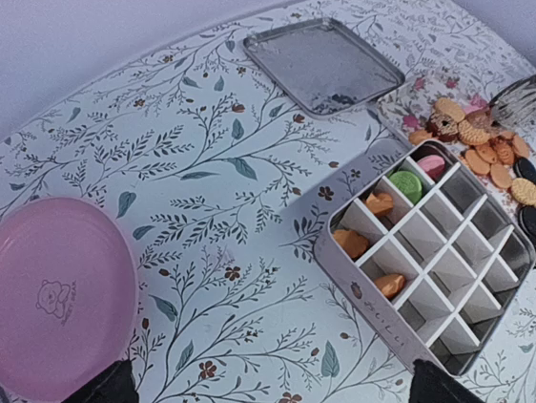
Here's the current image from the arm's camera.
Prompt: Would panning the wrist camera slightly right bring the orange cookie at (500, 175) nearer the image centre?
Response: Yes.

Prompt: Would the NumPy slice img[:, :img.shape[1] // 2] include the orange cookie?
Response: No.

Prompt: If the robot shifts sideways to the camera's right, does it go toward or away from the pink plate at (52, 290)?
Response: Away from.

